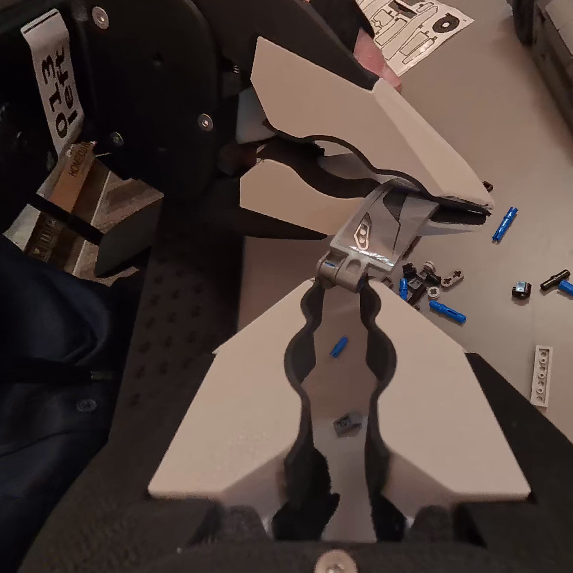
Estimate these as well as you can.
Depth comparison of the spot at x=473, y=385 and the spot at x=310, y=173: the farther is the spot at x=310, y=173.
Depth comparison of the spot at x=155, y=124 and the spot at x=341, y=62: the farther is the spot at x=155, y=124.
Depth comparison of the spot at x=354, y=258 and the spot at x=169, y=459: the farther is the spot at x=354, y=258.
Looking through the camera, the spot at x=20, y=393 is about 29 cm away.
